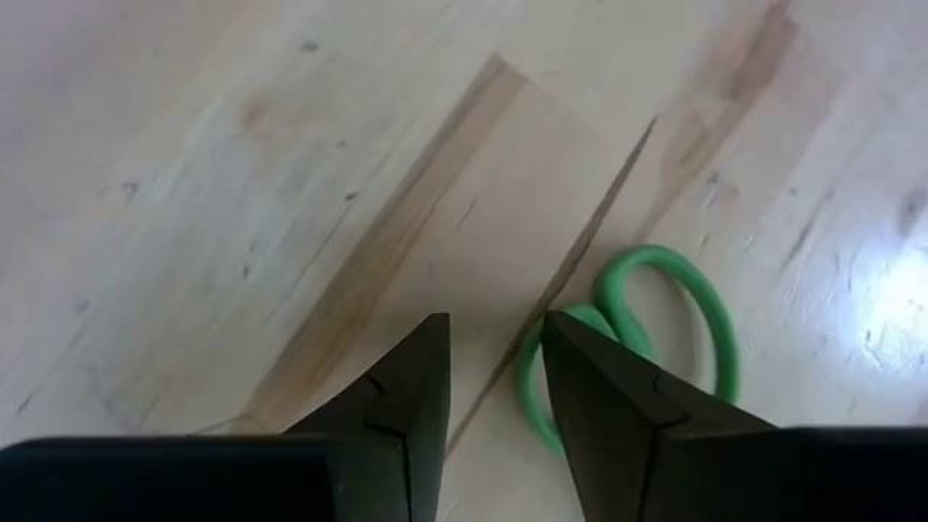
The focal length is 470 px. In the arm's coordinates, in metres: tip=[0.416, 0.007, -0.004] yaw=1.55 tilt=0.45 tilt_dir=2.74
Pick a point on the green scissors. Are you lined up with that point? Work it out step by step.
Green scissors: at (606, 316)
Spot straight below the gripper: (501, 337)
Offset right in the picture: about 0.026 m
Offset up in the picture: about 0.005 m
Picture right, in the arm's axes = (cos(yaw), sin(yaw)) = (cos(1.55), sin(1.55)) = (0.021, 1.000)
Picture up, in the arm's axes = (-sin(yaw), cos(yaw)) = (-1.000, 0.021)
Move = offset right * picture right + offset up * picture up = 0.026 * (0.021, 1.000) + 0.005 * (-1.000, 0.021) = (-0.004, 0.026) m
Goal = tip + move = (0.416, 0.007) + (-0.004, 0.026) = (0.412, 0.033) m
Distance to move = sqrt((-0.004)^2 + 0.026^2) = 0.026 m
Lined up (within 0.02 m)? 0.026 >= 0.02, so no
